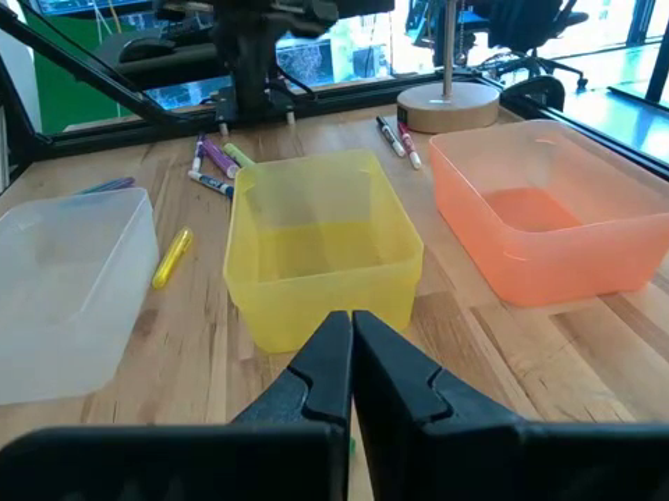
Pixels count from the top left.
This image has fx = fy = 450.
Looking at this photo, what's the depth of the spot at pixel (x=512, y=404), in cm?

26.2 cm from the camera.

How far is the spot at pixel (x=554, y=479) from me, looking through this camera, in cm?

The spot at pixel (x=554, y=479) sits about 3.7 cm away.

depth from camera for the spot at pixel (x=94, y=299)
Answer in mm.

Around 276 mm.

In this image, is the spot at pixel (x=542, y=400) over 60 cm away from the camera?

No.

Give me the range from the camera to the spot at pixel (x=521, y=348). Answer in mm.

It's about 296 mm away.

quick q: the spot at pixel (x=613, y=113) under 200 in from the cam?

Yes.

